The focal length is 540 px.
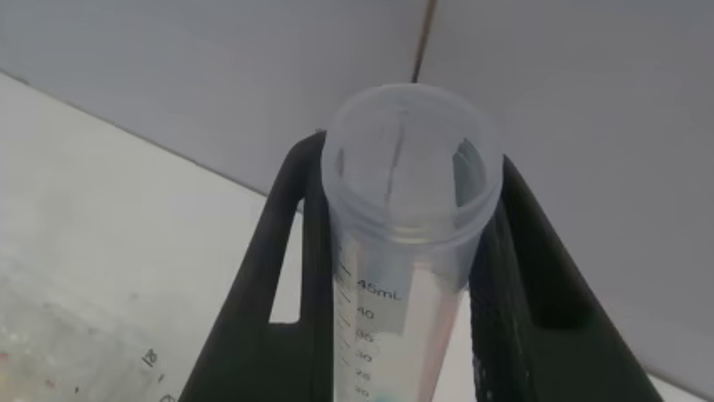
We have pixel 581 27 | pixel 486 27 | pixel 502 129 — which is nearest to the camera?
pixel 581 27

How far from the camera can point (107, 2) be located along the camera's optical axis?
0.394 m

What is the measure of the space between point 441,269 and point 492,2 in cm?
19.4

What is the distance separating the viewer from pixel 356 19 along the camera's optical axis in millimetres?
302

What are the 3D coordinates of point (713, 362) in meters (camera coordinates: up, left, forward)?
(-0.116, -0.255, 0.392)

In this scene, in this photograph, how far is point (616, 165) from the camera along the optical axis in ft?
0.974

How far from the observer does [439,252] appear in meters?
0.099

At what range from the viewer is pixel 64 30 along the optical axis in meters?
0.449

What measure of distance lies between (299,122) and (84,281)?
22.5 centimetres

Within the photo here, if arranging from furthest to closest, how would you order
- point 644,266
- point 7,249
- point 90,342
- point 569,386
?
point 7,249 > point 90,342 > point 644,266 > point 569,386

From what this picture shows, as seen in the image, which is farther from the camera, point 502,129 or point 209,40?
point 209,40

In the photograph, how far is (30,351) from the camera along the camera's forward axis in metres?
0.406

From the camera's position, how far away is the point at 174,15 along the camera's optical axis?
0.371 metres

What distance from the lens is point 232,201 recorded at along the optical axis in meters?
0.499

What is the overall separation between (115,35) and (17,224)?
19.0cm

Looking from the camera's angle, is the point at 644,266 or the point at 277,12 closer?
the point at 277,12

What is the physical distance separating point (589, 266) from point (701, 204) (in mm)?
95

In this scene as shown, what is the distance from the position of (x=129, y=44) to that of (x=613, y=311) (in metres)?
0.421

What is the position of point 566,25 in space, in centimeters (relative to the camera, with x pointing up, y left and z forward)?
(8.2, -9.7, 24.9)

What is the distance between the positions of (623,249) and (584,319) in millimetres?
297

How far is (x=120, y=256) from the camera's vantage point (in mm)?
460

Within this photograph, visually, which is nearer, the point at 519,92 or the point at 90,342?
the point at 519,92

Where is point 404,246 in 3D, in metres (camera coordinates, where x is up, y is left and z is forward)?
(-0.008, -0.009, 0.098)
